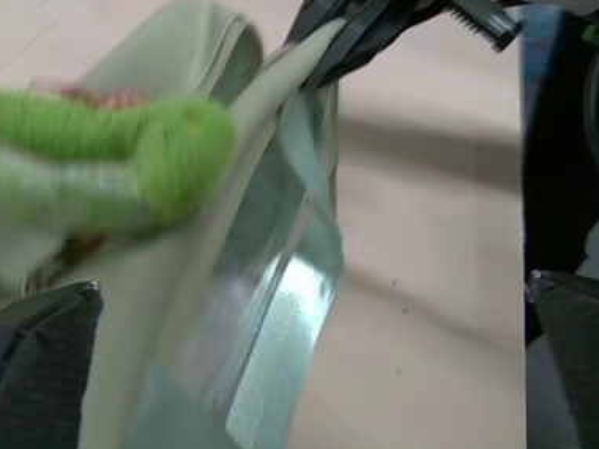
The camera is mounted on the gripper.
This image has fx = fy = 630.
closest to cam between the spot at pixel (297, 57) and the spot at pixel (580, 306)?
The spot at pixel (580, 306)
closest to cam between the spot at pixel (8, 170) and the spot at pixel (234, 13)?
The spot at pixel (8, 170)
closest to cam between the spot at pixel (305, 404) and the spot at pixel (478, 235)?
The spot at pixel (305, 404)
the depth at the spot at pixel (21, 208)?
5.6 inches
